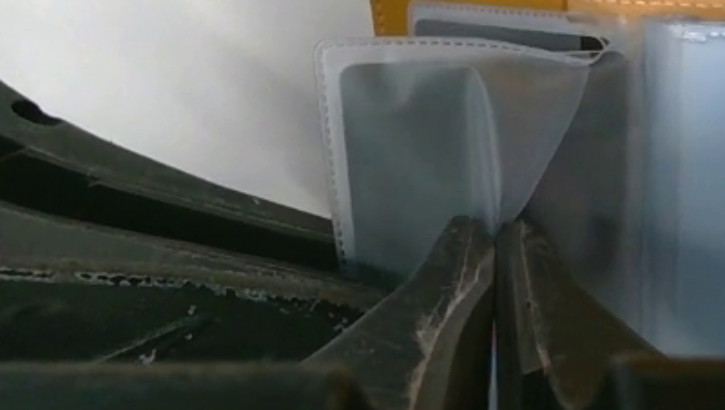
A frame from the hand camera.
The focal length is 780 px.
1. Which one's further back, the spot at (559, 269) or the spot at (657, 69)?
the spot at (657, 69)
2. Say the depth of the spot at (144, 211). I need it in meters.
0.159 meters
3. Depth estimate for the spot at (256, 303), please. I need it in meters.
0.142 meters
4. i need the depth for the spot at (53, 329)
I need it in meters.
0.142 meters
5. Tell me the distance from the viewpoint to the spot at (475, 191). I need it in meters.
0.148 meters
6. How much distance lies between the spot at (559, 269) and the spot at (144, 211), point to point in meters?
0.084 meters
